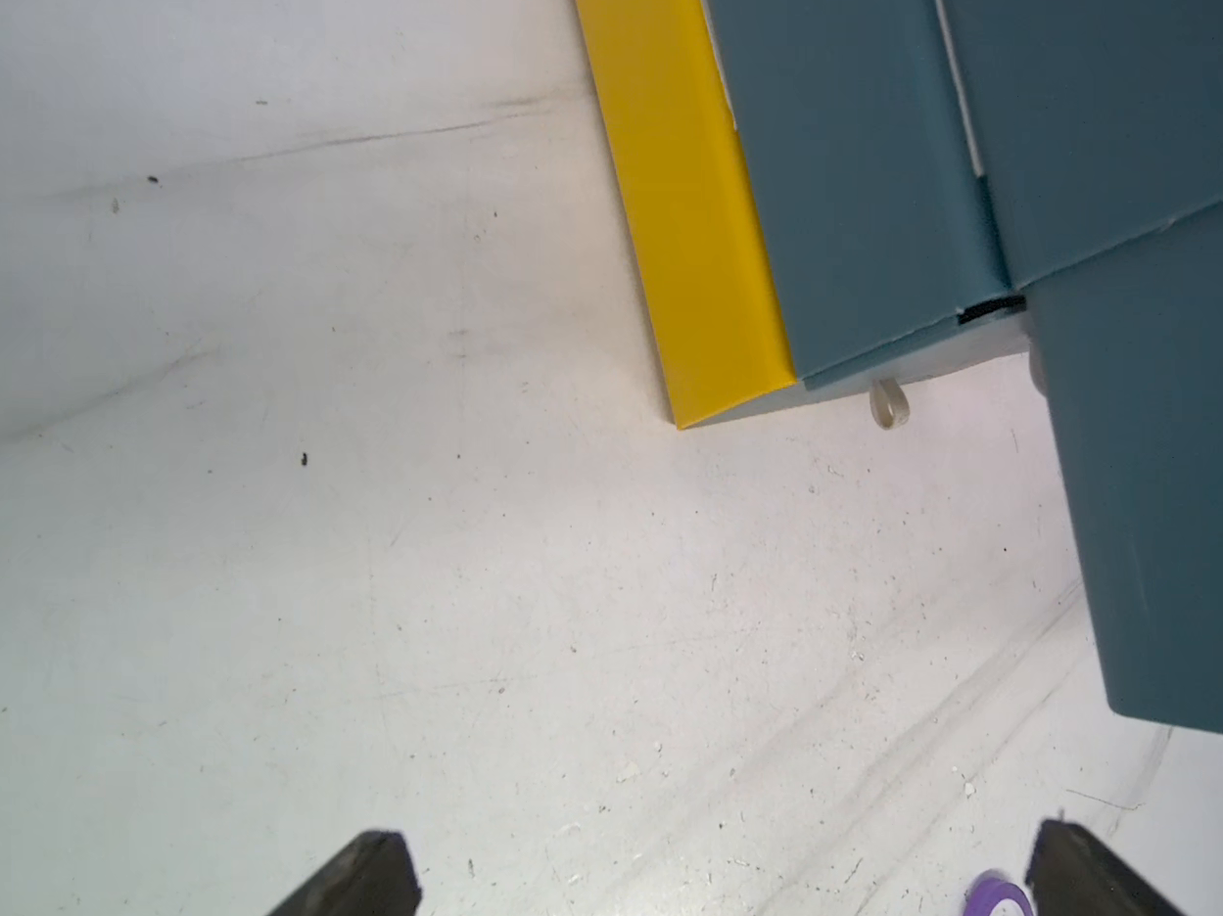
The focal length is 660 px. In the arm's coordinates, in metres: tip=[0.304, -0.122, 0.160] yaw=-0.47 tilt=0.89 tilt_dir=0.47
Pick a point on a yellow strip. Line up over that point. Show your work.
Yellow strip: at (712, 298)
Spot straight below the gripper: (432, 729)
Offset right in the picture ~ 0.071 m
Offset up in the picture ~ 0.136 m
Picture right, in the arm's axes = (cos(yaw), sin(yaw)) = (cos(-0.47), sin(-0.47)) = (0.892, -0.453)
Picture up, in the arm's axes = (-sin(yaw), cos(yaw)) = (0.453, 0.892)
Move = offset right * picture right + offset up * picture up = 0.071 * (0.892, -0.453) + 0.136 * (0.453, 0.892) = (0.125, 0.089) m
New position = tip + move = (0.304, -0.122) + (0.125, 0.089) = (0.429, -0.033) m
Length of the move = sqrt(0.125**2 + 0.089**2) = 0.153 m
Already lined up (within 0.02 m)? 0.153 >= 0.02, so no
